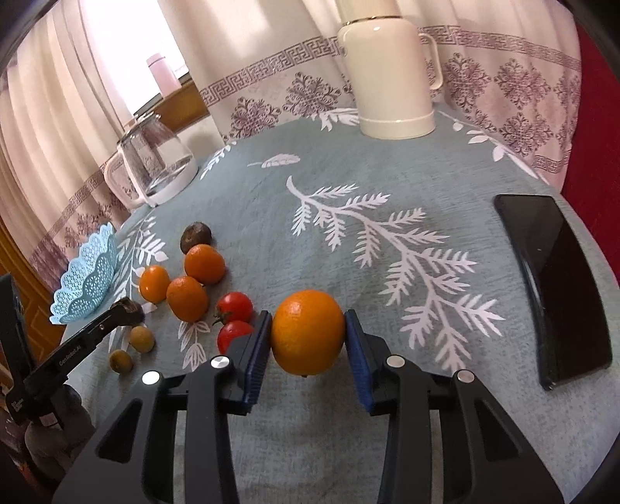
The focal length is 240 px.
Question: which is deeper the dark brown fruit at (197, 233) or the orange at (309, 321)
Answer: the dark brown fruit

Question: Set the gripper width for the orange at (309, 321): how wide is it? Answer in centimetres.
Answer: approximately 3.4cm

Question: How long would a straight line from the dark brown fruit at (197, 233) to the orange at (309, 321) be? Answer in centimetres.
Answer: approximately 20.2cm

